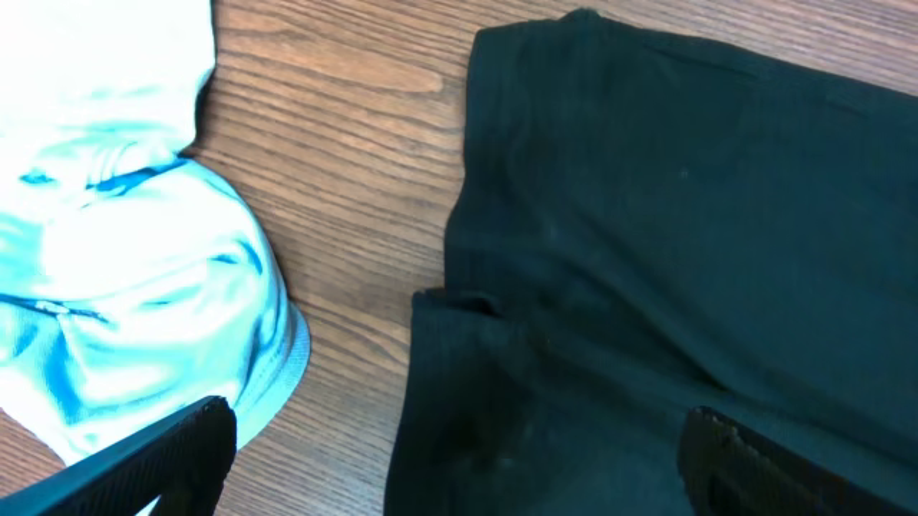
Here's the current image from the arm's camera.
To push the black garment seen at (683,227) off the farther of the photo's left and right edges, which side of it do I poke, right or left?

right

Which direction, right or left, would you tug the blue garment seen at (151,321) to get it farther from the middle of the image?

left

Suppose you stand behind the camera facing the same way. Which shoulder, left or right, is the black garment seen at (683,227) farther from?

left

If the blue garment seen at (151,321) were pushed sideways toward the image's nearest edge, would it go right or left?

left

